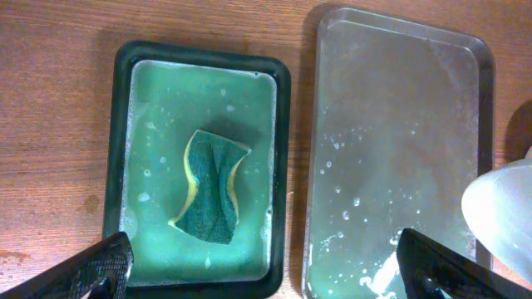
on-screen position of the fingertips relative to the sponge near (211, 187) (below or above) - below
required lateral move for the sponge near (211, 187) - left
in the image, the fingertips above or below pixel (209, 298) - above
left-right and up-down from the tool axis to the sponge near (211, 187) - left: 6.3 cm, then down: 9.9 cm
